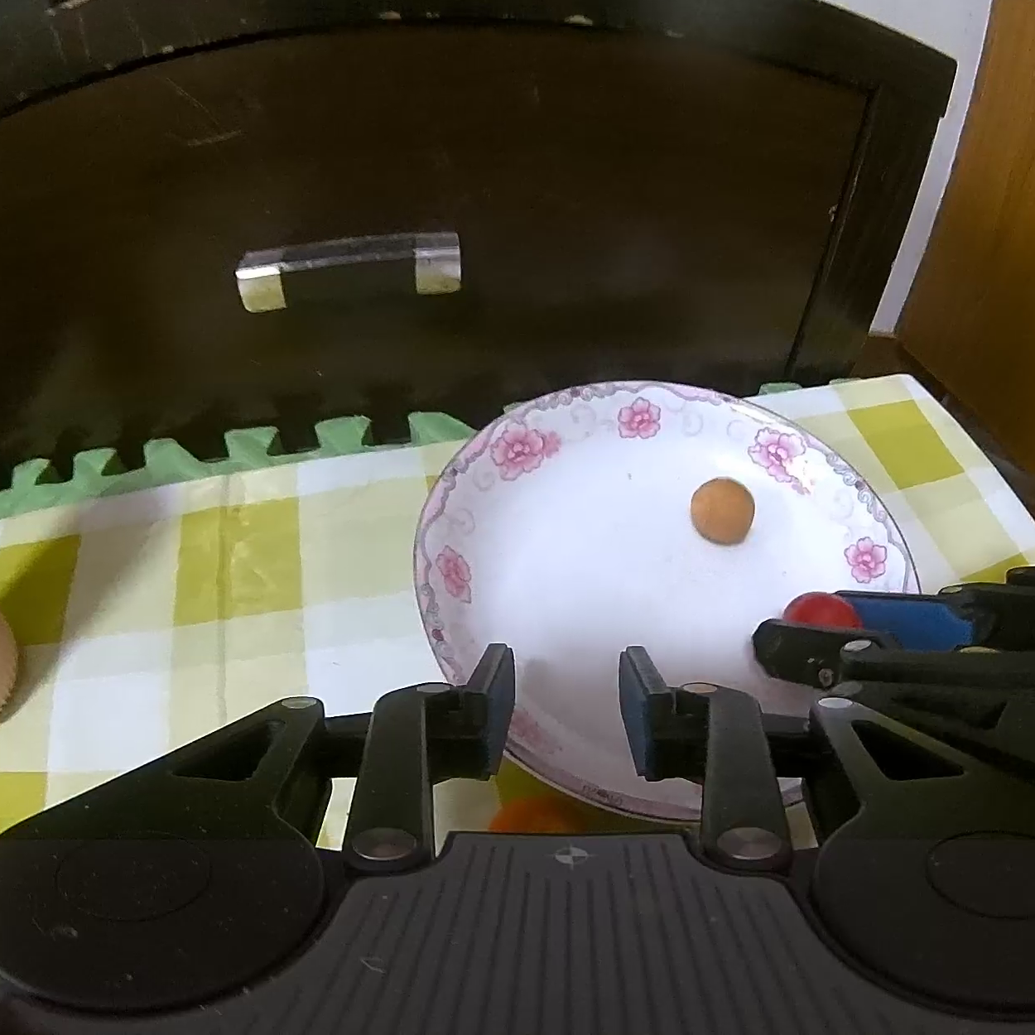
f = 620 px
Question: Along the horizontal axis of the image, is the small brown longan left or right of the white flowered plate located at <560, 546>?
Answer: right

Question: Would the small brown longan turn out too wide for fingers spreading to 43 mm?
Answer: no

